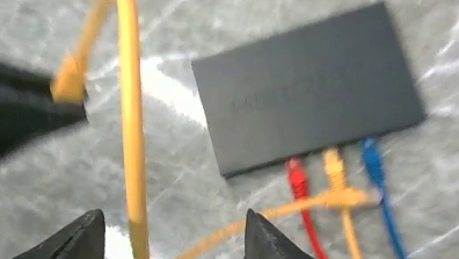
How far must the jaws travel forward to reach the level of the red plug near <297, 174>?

approximately 14.0 centimetres

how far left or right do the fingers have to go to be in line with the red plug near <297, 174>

right: 8.8 centimetres

